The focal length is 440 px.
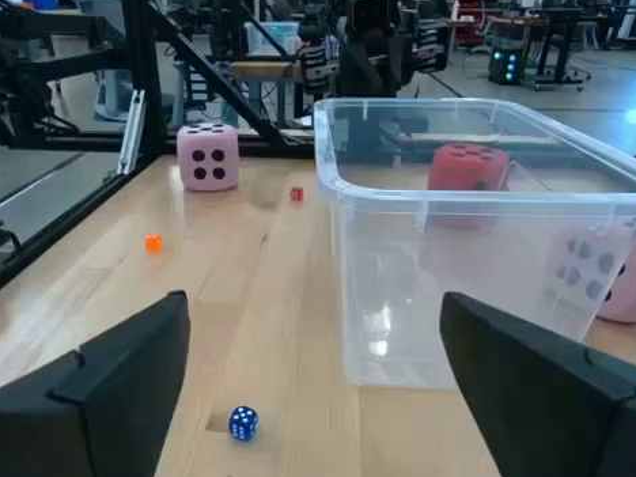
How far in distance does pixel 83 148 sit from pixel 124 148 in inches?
5.49

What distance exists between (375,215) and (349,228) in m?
0.017

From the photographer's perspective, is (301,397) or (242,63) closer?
(301,397)

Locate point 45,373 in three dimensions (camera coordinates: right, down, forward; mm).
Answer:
(-41, 20, 63)

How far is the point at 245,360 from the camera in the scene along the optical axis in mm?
321

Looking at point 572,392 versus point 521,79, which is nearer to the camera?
point 572,392

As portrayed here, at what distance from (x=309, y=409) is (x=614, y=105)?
4694 mm

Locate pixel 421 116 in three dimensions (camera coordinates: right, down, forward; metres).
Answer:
(0.103, -0.123, 0.455)

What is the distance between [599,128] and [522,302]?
12.228ft

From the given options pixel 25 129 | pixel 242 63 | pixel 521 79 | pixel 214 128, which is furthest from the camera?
pixel 521 79

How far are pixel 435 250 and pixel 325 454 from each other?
0.133 metres

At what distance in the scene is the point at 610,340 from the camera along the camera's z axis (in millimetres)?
363

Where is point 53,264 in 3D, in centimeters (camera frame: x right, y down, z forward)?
(-27.1, 2.7, 43.0)

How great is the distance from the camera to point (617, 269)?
25.3cm

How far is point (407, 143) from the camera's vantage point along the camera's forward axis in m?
0.467

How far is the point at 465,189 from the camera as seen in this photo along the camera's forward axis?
0.486 metres

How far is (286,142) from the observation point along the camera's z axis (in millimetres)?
744

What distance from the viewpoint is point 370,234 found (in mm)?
246

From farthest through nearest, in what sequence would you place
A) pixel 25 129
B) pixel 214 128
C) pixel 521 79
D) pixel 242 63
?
pixel 521 79 > pixel 242 63 > pixel 25 129 > pixel 214 128

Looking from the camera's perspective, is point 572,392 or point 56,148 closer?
point 572,392

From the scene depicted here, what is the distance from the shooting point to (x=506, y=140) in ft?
1.361

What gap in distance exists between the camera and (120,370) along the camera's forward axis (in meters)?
0.067

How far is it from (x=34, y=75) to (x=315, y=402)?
0.768 m
